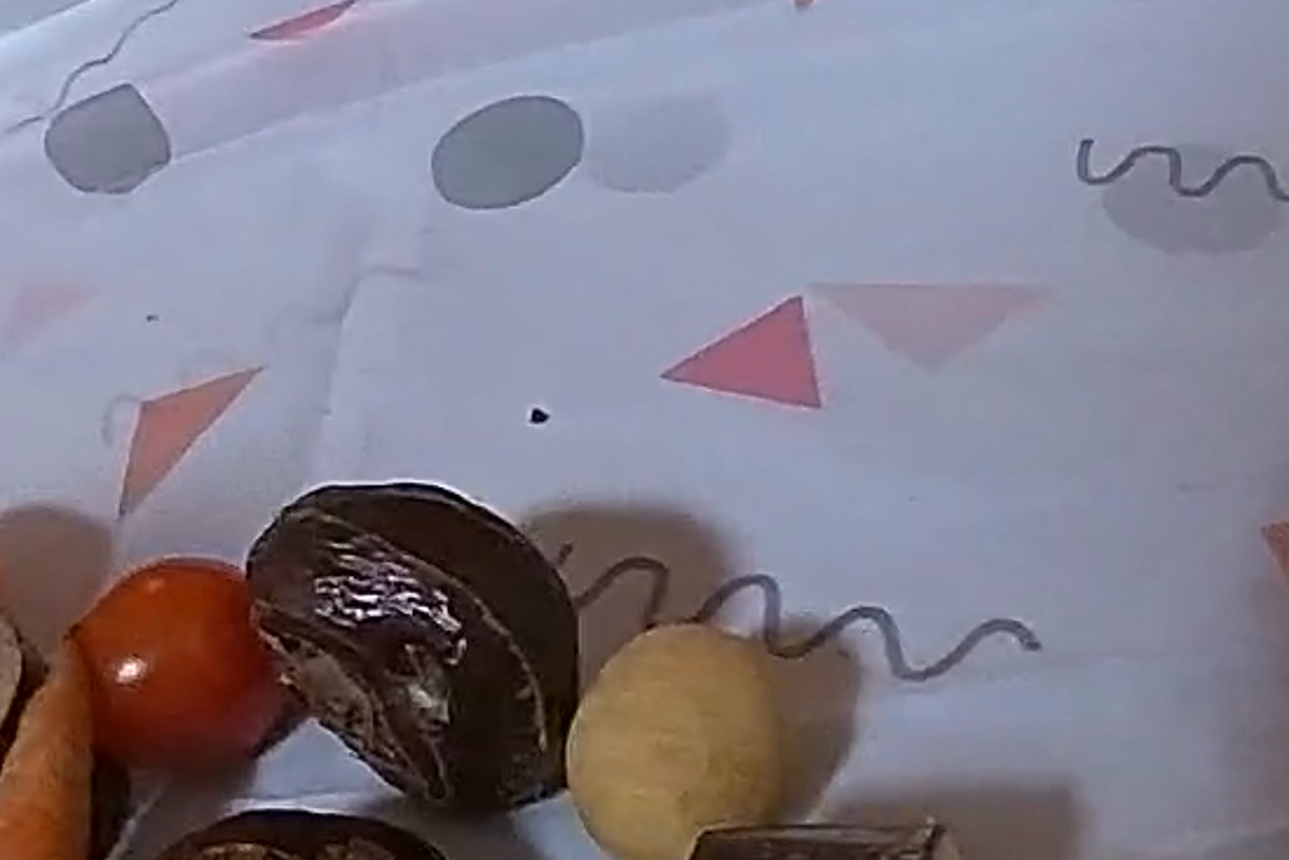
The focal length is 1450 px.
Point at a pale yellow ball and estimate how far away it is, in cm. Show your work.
Pixel: (676, 748)
Endpoints: (565, 759), (782, 746)
Size in the image = √((782 - 565)² + (759 - 746)²) = 217 px
Actual size ≈ 2.4 cm
Depth = focal length × actual size / size in the image = 1450 × 2.4 / 217 = 16.0 cm
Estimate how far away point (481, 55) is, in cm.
28.2
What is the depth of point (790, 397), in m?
0.212
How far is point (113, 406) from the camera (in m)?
0.240
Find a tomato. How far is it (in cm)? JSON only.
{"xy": [181, 664], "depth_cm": 17.0}
